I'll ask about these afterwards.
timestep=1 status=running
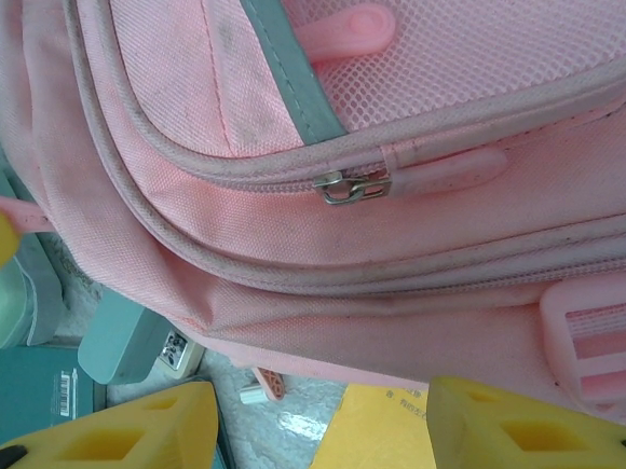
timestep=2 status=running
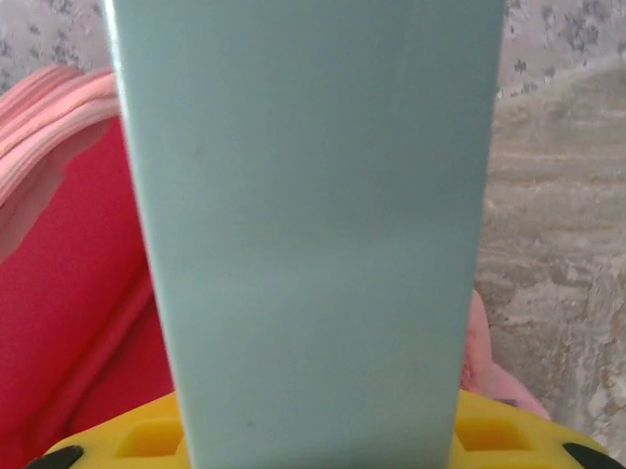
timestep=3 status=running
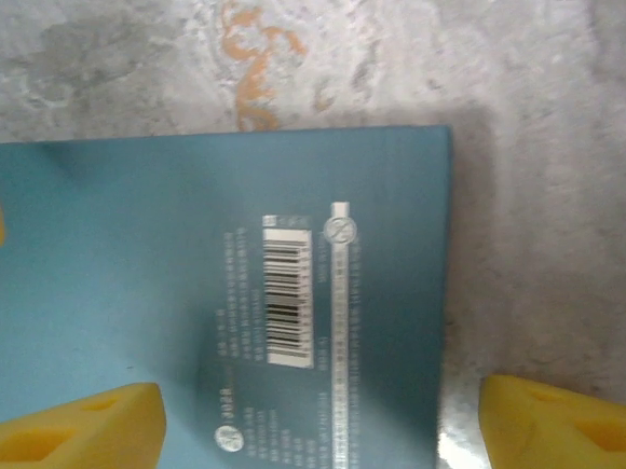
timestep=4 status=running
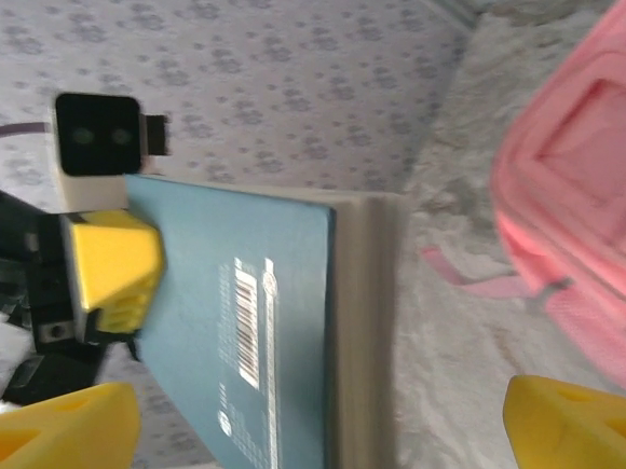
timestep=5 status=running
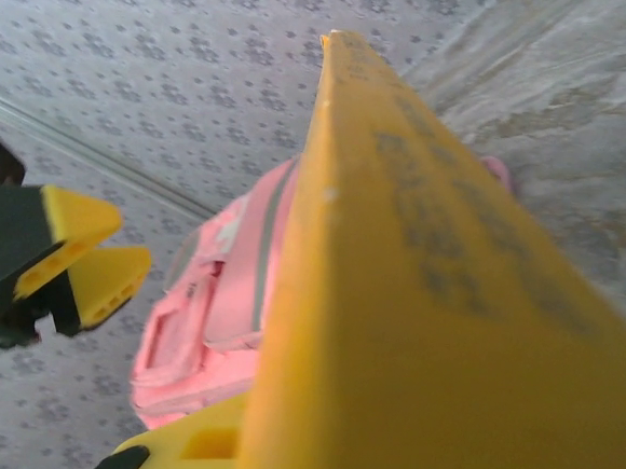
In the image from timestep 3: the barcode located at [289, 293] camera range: 3.5 inches
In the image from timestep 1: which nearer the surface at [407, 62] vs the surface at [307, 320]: The surface at [407, 62]
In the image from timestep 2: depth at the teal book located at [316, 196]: 1.8 inches
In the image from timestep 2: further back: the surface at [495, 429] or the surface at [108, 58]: The surface at [108, 58]
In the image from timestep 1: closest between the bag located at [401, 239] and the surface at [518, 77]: The surface at [518, 77]
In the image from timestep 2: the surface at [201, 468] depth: 2.2 inches
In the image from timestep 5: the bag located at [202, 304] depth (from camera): 17.3 inches
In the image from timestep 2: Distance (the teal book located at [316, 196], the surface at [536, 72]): 19.0 inches
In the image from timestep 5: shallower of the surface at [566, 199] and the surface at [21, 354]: The surface at [566, 199]
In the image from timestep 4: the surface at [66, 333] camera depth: 8.1 inches
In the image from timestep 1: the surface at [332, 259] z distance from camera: 4.4 inches
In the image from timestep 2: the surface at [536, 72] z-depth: 17.1 inches
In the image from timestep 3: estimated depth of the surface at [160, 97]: 4.2 inches
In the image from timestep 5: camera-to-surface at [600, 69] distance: 12.9 inches
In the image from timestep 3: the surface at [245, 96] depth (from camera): 3.9 inches
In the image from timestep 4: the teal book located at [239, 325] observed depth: 4.4 inches
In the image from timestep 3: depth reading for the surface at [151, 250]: 3.9 inches
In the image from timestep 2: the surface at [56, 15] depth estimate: 18.0 inches
